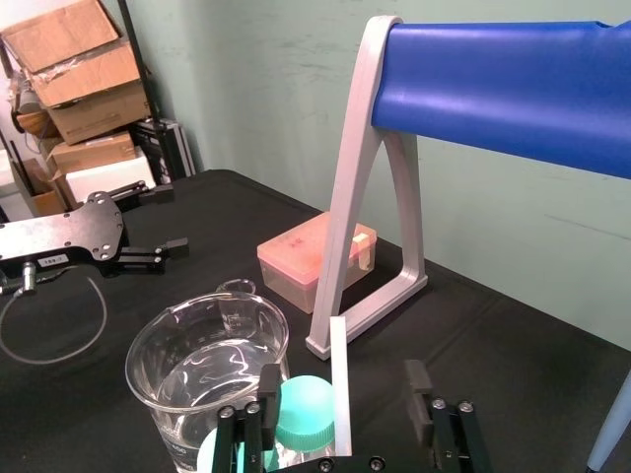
The spot at pixel (573, 405) appears at a camera distance of 30.4 centimeters.
The spot at pixel (387, 128) appears at a camera distance of 27.7 centimeters.
The spot at pixel (612, 188) appears at a camera distance of 53.2 centimeters.
The spot at pixel (398, 310) appears at a camera distance of 41.1 centimeters.
The spot at pixel (382, 371) appears at a camera distance of 34.7 centimeters.
The spot at pixel (4, 119) appears at a camera distance of 202.7 centimeters.
The spot at pixel (569, 405) appears at a camera distance of 30.5 centimeters.
A string stretched from the spot at pixel (4, 119) to the spot at pixel (387, 128) would measure 251.0 centimeters.
